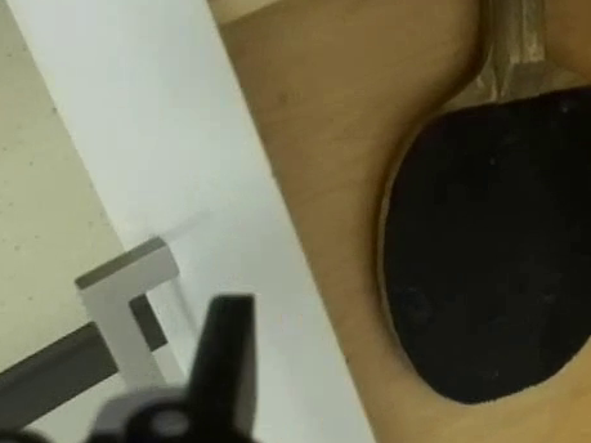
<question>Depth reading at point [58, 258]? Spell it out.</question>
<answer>Forty-four inches</answer>
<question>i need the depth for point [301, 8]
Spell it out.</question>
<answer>Fifteen inches</answer>
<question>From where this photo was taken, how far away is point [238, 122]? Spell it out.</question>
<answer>Ten inches</answer>
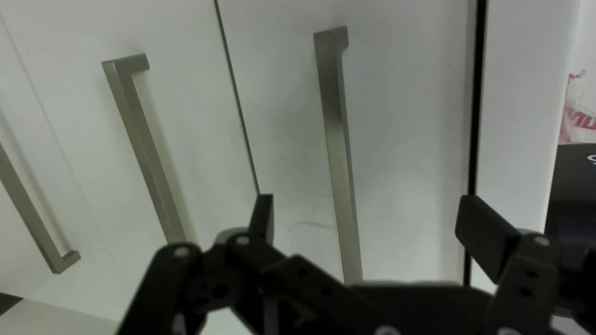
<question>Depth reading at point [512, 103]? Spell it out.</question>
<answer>Seven inches</answer>
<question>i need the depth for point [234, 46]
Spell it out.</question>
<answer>Nine inches</answer>
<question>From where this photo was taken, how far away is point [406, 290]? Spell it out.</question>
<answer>Four inches</answer>
